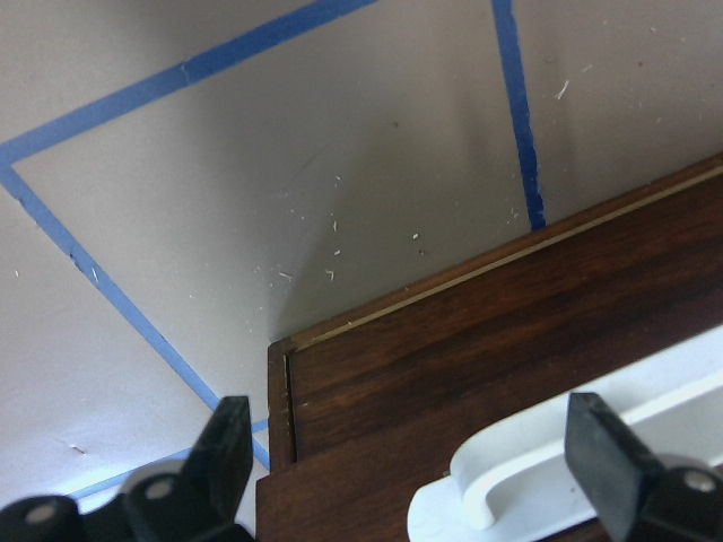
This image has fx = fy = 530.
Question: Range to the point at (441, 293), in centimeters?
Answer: approx. 31.0 cm

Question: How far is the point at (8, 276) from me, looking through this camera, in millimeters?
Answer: approx. 274 mm

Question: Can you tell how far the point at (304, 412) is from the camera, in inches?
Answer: approx. 11.2 in

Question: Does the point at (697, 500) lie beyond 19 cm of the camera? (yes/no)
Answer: no

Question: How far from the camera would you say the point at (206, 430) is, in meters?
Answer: approx. 0.121 m

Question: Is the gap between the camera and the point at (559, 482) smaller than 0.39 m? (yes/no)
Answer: yes

